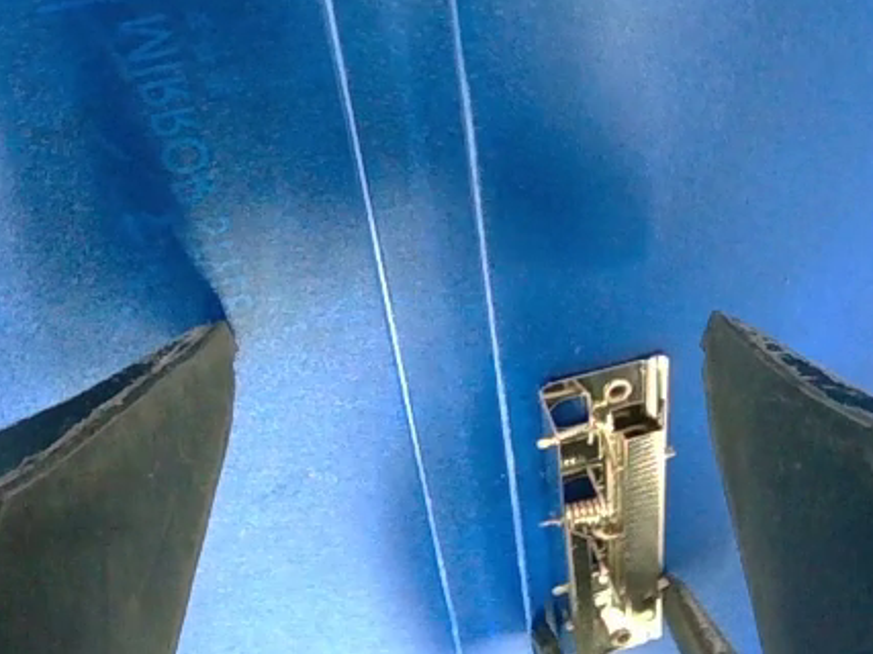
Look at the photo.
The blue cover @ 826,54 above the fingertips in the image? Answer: Yes.
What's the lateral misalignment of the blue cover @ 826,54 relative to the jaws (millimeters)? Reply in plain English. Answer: 65 millimeters to the right, more or less.
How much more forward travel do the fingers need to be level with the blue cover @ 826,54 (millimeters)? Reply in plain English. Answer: The blue cover @ 826,54: 45 millimeters.
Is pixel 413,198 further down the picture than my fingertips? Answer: No.
